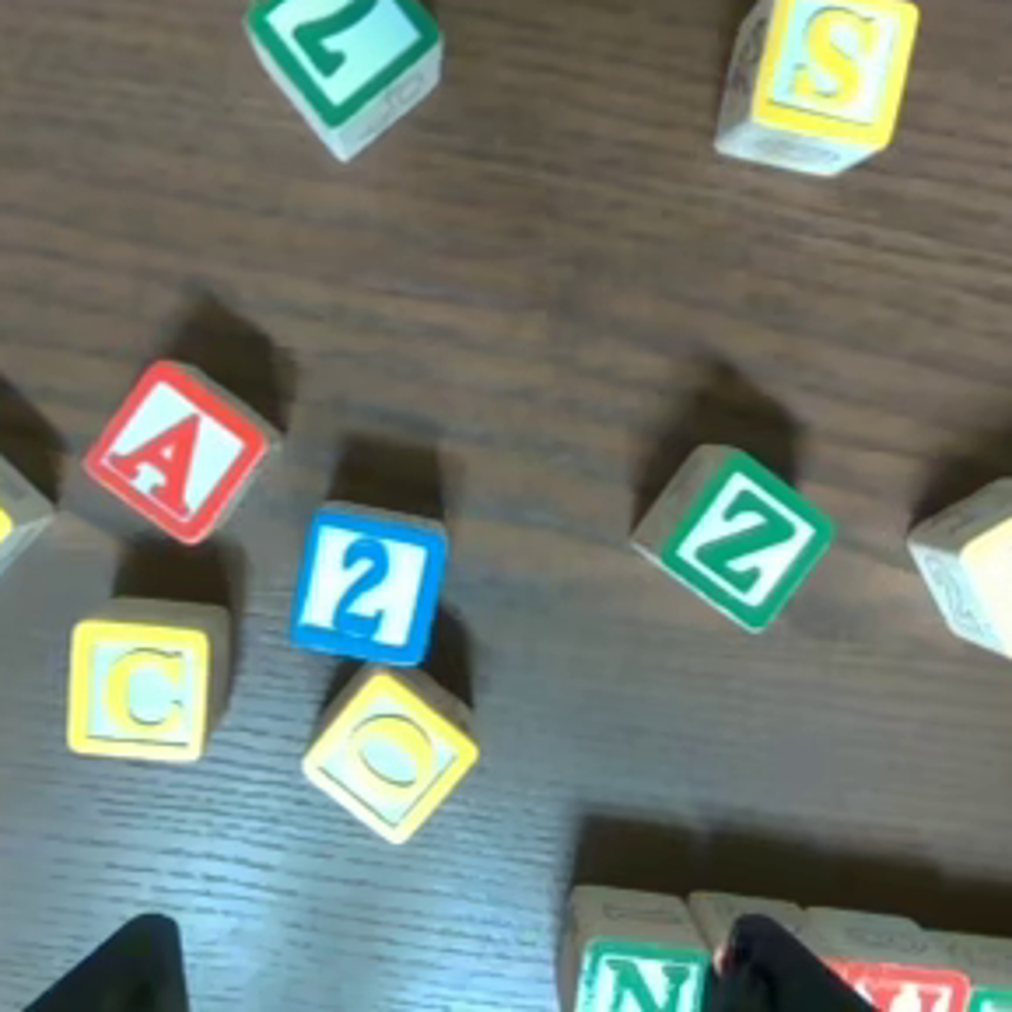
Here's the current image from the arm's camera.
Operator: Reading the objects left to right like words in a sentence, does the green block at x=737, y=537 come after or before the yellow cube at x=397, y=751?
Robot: after
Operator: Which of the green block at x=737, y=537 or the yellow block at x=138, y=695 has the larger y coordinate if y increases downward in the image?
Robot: the yellow block
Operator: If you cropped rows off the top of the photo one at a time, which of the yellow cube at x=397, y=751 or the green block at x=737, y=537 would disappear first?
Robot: the green block
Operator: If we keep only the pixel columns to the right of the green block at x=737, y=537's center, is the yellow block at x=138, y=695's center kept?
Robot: no
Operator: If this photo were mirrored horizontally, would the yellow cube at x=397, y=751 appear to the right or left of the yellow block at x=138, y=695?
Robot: left
